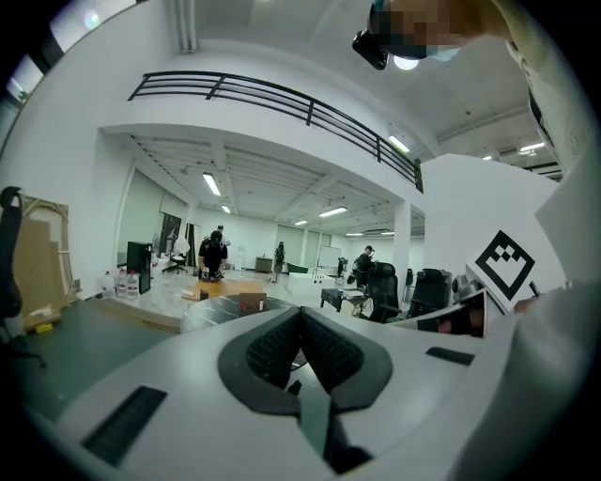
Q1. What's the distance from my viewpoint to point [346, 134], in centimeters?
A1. ~225.3 centimeters

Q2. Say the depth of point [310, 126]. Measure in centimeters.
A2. ~200.3 centimeters

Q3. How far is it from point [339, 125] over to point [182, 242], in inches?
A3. ~251.2 inches

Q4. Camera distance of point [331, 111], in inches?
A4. ~83.0 inches

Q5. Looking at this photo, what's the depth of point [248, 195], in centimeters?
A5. ~453.9 centimeters

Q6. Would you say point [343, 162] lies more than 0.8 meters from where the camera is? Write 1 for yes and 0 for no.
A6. 1

